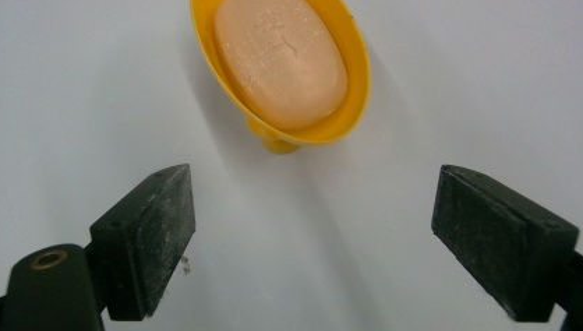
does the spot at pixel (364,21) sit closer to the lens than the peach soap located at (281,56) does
no
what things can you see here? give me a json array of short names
["peach bar of soap", "yellow soap dish", "white surface", "black gripper fingers"]
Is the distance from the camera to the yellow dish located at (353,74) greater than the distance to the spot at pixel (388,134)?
no
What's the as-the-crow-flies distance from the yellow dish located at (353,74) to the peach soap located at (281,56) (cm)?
Straight line: 4.0 cm.
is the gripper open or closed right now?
it's open
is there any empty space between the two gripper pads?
yes, there's just bare white surface between the pads.
